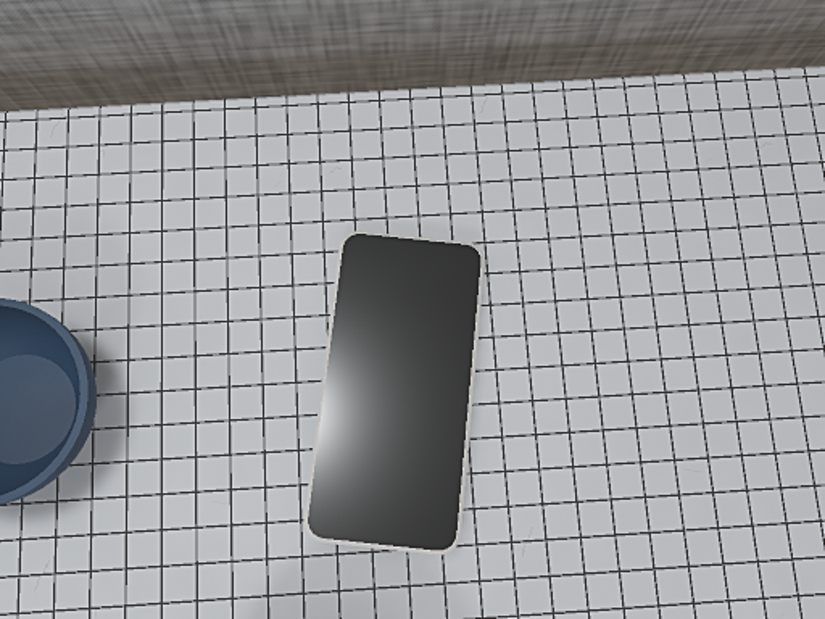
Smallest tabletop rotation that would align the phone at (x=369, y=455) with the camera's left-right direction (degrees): 84
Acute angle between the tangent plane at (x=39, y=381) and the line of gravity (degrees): 90
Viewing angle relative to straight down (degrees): 13
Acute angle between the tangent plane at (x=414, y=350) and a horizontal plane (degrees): 0
